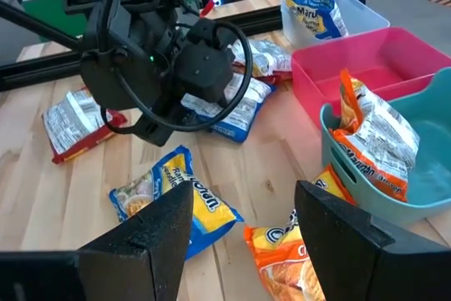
Prompt: Need the left-right offset of the orange Maruchan packet at (375, 136) wrt the fingertips.
[a] right 13.9 cm
[b] left 13.9 cm
Response: a

Prompt: Along the gripper's pointing direction, how far is the fingertip plane from the orange Maruchan packet at (375, 136)?
[a] 4.8 cm
[b] 30.4 cm
[c] 16.4 cm
[d] 8.9 cm
Response: c

